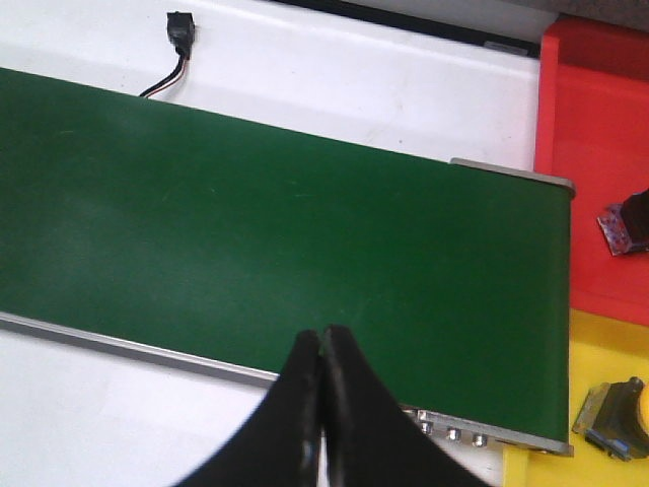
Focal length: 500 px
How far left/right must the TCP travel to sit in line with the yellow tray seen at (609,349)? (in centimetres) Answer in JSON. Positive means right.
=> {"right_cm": 18.8}
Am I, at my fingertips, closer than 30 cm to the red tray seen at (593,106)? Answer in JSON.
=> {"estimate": false}
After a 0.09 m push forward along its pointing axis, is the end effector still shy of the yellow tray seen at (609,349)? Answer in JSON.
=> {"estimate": true}
